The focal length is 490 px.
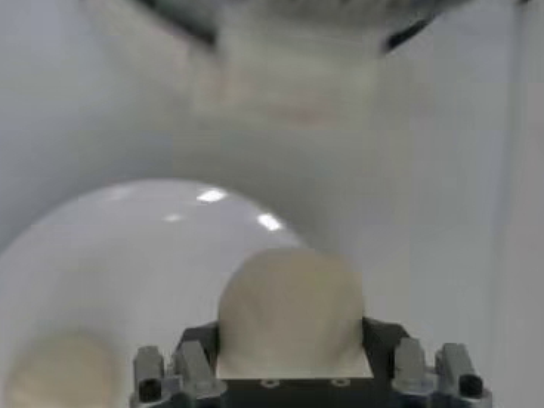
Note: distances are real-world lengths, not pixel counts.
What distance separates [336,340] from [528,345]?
40.0 centimetres

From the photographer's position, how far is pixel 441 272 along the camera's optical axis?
0.487 meters

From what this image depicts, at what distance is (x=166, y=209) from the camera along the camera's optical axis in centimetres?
38.9

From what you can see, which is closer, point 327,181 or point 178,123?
point 178,123

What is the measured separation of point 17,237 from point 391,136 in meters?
0.340

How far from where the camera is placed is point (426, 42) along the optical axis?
1.604ft

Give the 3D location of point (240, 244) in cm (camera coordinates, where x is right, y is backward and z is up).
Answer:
(-2.7, -41.2, -3.5)

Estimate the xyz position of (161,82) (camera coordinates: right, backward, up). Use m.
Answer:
(-0.092, -0.410, 0.101)

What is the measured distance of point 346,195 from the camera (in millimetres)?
458

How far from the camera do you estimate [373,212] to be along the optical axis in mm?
466

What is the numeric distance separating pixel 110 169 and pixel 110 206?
0.038 metres

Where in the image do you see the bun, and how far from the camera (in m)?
[290,302], 0.217 m

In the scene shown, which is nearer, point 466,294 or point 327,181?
point 327,181

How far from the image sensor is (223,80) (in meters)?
0.235

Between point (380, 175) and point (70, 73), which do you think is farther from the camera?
point (380, 175)

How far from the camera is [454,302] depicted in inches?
19.33

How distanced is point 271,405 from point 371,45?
178mm

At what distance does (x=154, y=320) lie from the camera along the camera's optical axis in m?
0.398
